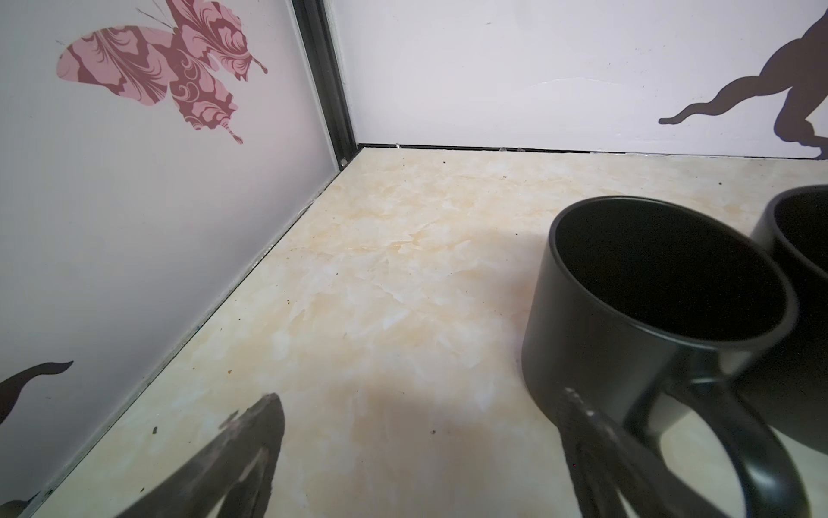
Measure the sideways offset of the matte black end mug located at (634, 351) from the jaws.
The sideways correction needed to align the end effector with the matte black end mug located at (634, 351) is 7.7 cm right.
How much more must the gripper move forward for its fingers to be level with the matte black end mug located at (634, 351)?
Looking down the gripper's axis, the fingertips are behind the matte black end mug located at (634, 351) by 1.4 cm.
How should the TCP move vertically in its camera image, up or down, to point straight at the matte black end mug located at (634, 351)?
In image space, the end effector points at the matte black end mug located at (634, 351) after moving up.
